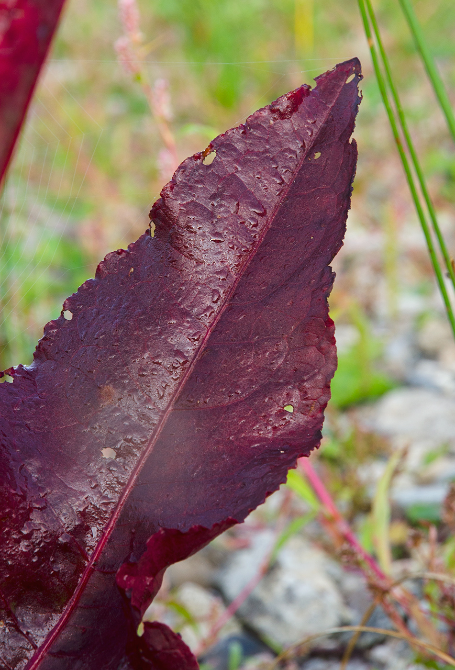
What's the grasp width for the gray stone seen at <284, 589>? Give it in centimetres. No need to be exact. About 5 cm
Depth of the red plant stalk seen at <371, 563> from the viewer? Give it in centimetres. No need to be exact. About 32 cm
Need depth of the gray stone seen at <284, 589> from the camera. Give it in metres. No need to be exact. About 0.39 m
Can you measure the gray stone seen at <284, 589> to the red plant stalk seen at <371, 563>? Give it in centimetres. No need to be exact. About 8 cm
